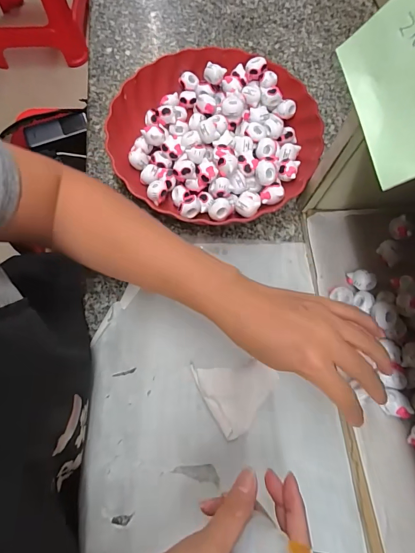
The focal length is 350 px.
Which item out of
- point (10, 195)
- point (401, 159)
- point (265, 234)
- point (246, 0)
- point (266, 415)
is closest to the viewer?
point (401, 159)

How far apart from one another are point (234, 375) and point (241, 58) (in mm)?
375

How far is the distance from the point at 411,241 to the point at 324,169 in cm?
14.1

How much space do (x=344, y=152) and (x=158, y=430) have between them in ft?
0.97

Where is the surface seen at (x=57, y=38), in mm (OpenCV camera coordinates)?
(-646, -1038, 1375)

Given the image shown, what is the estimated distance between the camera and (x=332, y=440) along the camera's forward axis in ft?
1.15

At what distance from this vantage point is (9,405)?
20.2cm

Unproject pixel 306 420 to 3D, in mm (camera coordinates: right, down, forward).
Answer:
(95, 136, 363)

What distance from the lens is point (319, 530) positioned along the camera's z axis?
329 millimetres

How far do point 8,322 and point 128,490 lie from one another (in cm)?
20.1

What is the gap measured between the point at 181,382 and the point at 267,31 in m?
0.51

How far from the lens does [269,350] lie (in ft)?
0.87

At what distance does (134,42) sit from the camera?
485mm

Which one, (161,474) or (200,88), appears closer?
(161,474)

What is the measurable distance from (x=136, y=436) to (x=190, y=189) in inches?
10.21

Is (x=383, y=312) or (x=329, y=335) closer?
(x=329, y=335)

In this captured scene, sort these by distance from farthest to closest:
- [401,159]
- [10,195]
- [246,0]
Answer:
[246,0] > [10,195] > [401,159]

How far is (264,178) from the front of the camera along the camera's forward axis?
369mm

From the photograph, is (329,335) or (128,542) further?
(128,542)

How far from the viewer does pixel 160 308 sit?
36.9 cm

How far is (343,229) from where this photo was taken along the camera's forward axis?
1.240 feet

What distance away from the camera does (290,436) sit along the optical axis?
0.35 metres

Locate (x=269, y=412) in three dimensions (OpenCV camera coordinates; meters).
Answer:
(0.060, 0.130, 0.367)
